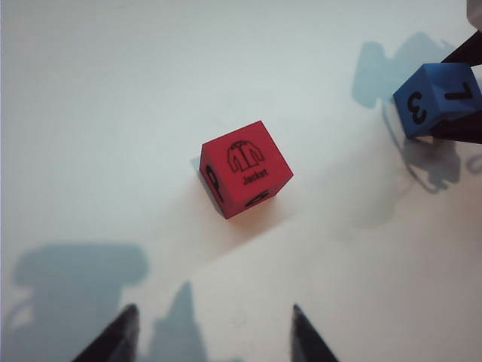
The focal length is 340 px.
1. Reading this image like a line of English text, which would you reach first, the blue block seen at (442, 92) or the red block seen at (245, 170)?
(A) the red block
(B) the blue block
A
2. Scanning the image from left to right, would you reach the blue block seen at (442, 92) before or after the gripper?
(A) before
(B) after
B
